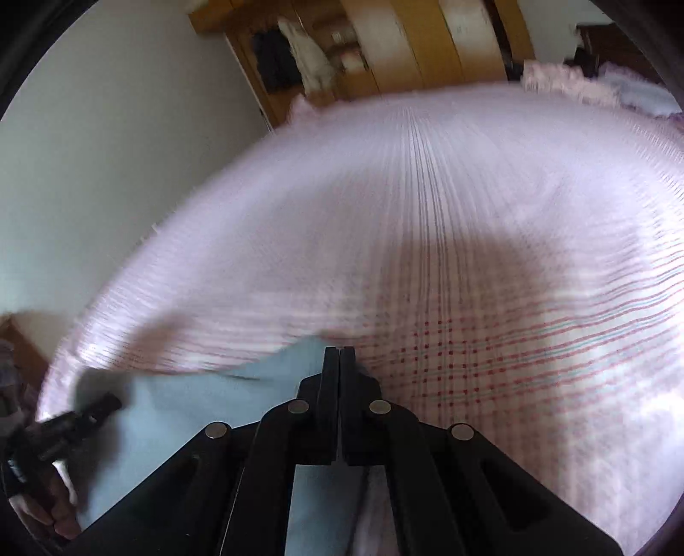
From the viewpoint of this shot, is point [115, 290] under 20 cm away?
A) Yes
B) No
B
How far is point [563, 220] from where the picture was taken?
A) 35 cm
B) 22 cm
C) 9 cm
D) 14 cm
D
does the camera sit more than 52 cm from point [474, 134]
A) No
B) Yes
A
